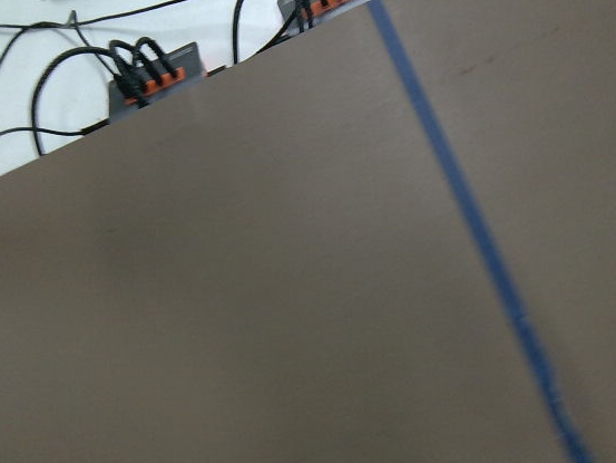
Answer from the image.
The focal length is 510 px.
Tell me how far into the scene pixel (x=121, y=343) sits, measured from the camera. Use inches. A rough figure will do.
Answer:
13
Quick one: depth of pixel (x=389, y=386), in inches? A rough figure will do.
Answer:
11
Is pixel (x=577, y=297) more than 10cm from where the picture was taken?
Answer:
Yes.
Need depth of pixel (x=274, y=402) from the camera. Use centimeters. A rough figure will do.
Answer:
29
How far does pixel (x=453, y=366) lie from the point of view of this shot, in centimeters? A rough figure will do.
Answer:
28
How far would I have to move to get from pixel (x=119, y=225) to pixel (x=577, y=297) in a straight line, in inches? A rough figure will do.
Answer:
11
